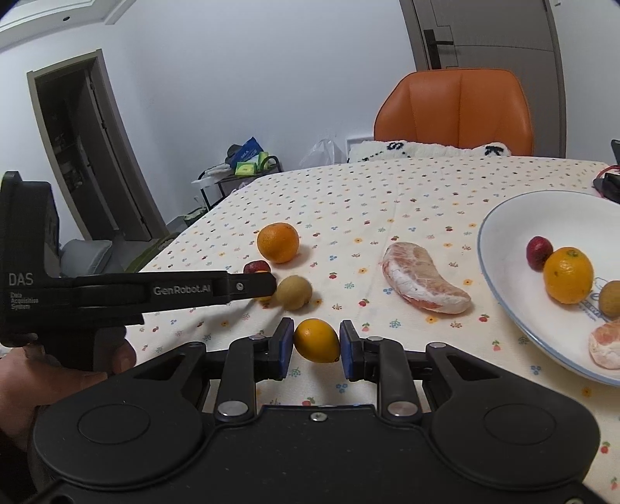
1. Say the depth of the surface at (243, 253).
327 mm.
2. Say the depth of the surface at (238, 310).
243 mm.
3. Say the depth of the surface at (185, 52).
1626 mm.
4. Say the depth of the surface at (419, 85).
705 mm.
